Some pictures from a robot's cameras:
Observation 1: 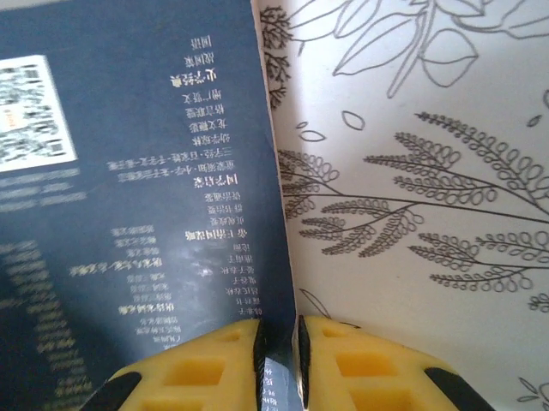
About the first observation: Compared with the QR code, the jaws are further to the right in the image.
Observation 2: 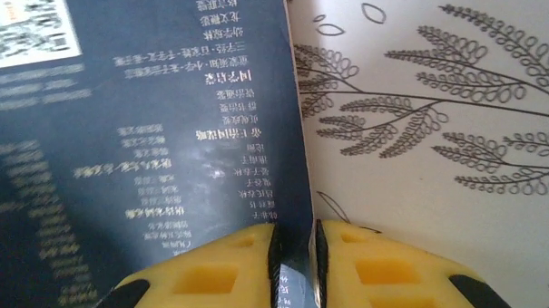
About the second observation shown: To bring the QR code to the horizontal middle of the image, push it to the right.
